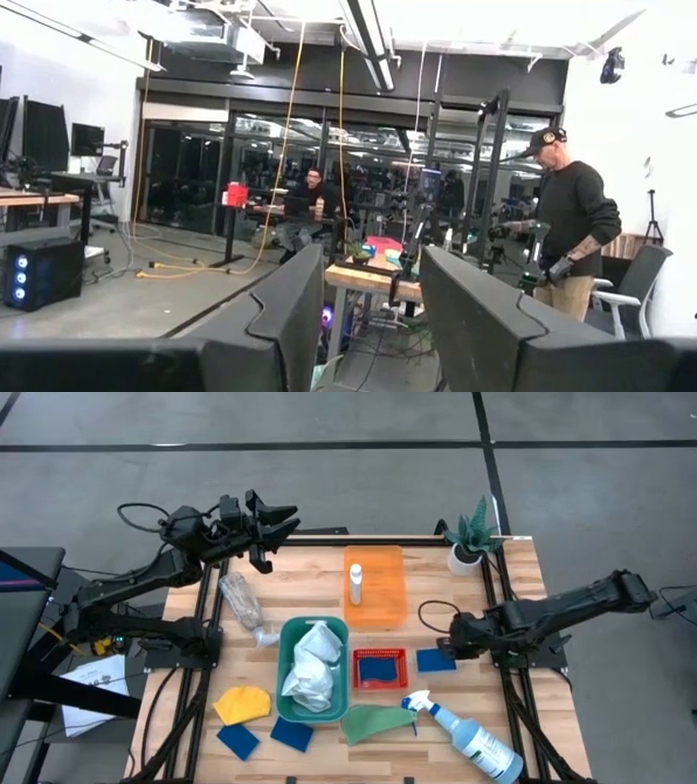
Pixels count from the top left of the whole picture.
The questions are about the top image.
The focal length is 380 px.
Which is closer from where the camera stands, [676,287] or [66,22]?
[676,287]

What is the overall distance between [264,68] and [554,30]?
3.601 m

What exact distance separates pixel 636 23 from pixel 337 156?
350.0 cm

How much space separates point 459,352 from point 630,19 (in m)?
4.772

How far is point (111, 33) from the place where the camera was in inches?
176.58

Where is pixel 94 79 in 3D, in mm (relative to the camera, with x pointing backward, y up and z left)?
(-4823, 1521, 3308)

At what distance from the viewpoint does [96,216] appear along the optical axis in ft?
16.053

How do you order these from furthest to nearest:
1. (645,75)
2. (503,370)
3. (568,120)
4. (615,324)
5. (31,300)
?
1. (568,120)
2. (645,75)
3. (31,300)
4. (615,324)
5. (503,370)

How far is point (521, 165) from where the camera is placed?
15.723 ft

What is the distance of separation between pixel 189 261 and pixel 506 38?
455.8 cm

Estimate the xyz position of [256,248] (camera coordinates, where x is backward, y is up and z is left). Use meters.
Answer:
(-5.369, -0.733, 1.308)

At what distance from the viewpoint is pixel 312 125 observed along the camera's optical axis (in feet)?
17.175

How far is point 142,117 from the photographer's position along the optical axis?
5.697 metres

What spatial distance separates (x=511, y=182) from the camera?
4785 millimetres

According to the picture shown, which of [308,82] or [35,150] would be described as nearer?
[35,150]

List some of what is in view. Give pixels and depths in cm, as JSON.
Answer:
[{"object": "person", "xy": [567, 234], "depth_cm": 216.9}]

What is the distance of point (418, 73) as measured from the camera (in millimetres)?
4920

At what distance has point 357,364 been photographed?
2.503 m
